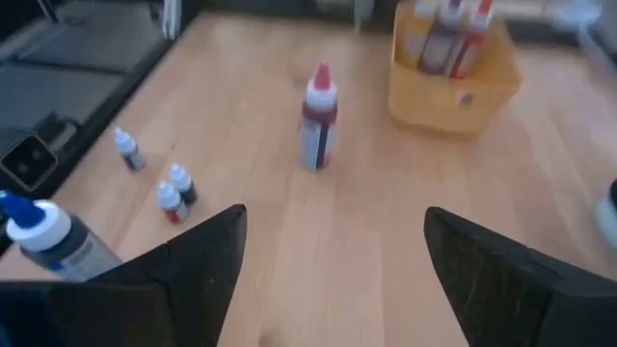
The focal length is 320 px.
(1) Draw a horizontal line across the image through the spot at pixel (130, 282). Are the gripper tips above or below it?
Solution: Above
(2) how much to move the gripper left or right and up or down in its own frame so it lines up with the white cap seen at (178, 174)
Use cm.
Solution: Left by 12.3 cm; down by 4.3 cm
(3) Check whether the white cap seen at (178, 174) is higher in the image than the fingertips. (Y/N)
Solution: Y
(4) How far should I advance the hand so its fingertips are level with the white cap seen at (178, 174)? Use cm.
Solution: Approximately 16.0 cm
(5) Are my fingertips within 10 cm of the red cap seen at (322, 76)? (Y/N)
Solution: N
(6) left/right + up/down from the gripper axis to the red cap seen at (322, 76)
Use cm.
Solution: Right by 0.3 cm; up by 3.7 cm
